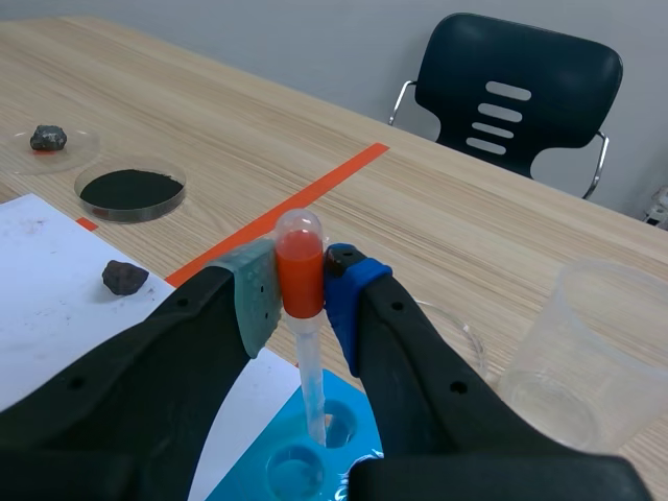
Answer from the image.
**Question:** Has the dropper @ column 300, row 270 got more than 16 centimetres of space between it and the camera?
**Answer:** no

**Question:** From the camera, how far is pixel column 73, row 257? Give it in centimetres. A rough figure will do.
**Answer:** 29 centimetres

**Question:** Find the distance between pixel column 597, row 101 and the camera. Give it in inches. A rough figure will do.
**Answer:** 36 inches

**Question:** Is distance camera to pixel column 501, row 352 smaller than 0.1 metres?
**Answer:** no

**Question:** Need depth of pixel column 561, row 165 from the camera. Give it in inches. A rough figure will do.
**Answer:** 52 inches

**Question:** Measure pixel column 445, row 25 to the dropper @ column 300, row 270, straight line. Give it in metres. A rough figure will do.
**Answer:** 1.06 metres

